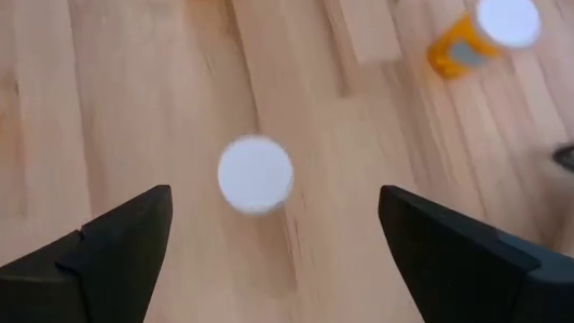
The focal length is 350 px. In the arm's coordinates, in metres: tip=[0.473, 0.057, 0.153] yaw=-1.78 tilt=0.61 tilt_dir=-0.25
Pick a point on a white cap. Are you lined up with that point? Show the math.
White cap: at (255, 166)
Where the gripper would land if lowered straight down: (259, 210)
Offset right in the image ≈ -0.002 m
Offset up in the image ≈ 0.025 m
Image right, in the arm's axes = (cos(yaw), sin(yaw)) = (cos(-1.78), sin(-1.78)) = (-0.208, -0.978)
Image up, in the arm's axes = (-sin(yaw), cos(yaw)) = (0.978, -0.208)
Move = offset right × image right + offset up × image up = -0.002 × (-0.208, -0.978) + 0.025 × (0.978, -0.208) = (0.025, -0.003) m
New position = tip + move = (0.473, 0.057) + (0.025, -0.003) = (0.498, 0.054) m
Distance to move = √(0.025² + (-0.003)²) = 0.025 m
Lined up (within 0.02 m)? 0.025 ≥ 0.02, so no
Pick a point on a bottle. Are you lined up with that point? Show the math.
Bottle: at (497, 28)
Where the gripper would land if lowered straight down: (259, 210)
Offset right in the image ≈ 0.164 m
Offset up in the image ≈ 0.123 m
Image right, in the arm's axes = (cos(yaw), sin(yaw)) = (cos(-1.78), sin(-1.78)) = (-0.208, -0.978)
Image up, in the arm's axes = (-sin(yaw), cos(yaw)) = (0.978, -0.208)
Move = offset right × image right + offset up × image up = 0.164 × (-0.208, -0.978) + 0.123 × (0.978, -0.208) = (0.086, -0.186) m
New position = tip + move = (0.473, 0.057) + (0.086, -0.186) = (0.559, -0.129) m
Distance to move = √(0.086² + (-0.186)²) = 0.205 m
Lined up (within 0.02 m)? 0.205 ≥ 0.02, so no
